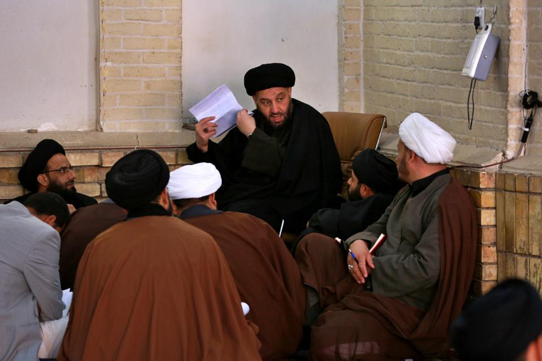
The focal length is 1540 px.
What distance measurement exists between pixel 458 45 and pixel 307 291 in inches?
85.3

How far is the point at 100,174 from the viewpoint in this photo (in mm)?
11456

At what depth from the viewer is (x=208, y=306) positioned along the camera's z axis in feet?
21.3

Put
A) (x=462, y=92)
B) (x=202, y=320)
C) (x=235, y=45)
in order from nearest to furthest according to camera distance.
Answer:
1. (x=202, y=320)
2. (x=462, y=92)
3. (x=235, y=45)

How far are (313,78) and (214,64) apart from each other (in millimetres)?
923

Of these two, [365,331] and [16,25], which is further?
[16,25]

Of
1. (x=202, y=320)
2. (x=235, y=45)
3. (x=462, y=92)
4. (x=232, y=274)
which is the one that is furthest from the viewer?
(x=235, y=45)

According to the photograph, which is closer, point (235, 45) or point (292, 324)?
point (292, 324)

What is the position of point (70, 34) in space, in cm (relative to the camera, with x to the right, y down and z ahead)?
(-150, -109, 1148)

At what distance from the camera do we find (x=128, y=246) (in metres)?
6.35

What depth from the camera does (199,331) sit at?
21.1 ft

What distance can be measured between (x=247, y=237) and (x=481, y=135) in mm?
2229

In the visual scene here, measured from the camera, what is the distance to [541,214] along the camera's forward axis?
842 centimetres

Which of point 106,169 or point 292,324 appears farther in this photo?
point 106,169

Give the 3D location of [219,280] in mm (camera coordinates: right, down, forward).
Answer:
(-219, 422, 6520)

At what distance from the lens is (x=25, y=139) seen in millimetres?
11235

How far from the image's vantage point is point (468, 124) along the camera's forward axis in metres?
9.89

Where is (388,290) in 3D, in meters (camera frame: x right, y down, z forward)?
(0.65, 0.61, 8.54)

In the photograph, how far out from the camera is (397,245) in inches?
345

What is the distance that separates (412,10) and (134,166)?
492 centimetres

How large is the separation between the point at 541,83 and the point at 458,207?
97 cm

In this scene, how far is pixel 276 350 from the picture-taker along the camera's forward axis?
829cm

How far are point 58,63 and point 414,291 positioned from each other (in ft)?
13.6
